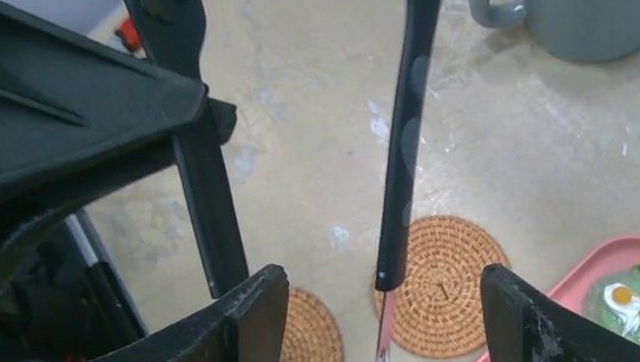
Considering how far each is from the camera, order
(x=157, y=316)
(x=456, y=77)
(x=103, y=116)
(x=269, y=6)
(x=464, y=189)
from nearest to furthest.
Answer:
(x=103, y=116), (x=464, y=189), (x=456, y=77), (x=157, y=316), (x=269, y=6)

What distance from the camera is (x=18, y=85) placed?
0.165 m

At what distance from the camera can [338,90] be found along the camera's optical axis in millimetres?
428

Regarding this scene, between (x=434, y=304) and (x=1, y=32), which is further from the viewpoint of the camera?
(x=434, y=304)

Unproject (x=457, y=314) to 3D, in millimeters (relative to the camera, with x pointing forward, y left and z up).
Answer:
(337, -95, -91)

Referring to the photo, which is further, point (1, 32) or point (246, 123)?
point (246, 123)

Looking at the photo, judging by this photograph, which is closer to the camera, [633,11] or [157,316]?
[633,11]

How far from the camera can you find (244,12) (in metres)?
0.488

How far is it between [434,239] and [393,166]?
22.4cm

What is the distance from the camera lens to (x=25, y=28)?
16.3cm

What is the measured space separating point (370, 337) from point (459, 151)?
0.152m

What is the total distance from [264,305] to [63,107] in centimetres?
9.2

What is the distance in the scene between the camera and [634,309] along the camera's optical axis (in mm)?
268

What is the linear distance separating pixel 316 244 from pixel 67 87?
25.8 cm

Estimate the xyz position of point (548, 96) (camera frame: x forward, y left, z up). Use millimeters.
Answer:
(357, -165, 62)

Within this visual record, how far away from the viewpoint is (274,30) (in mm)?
469

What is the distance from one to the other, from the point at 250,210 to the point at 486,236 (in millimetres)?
193

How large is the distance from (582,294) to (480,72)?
0.179m

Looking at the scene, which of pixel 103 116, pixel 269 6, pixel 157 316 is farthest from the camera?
pixel 269 6

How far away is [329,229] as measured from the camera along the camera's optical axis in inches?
15.71

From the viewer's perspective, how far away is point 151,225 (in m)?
0.468

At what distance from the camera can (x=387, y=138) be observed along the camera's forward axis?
400 millimetres

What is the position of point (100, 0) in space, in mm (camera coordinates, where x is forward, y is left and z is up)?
(580, 225, 186)
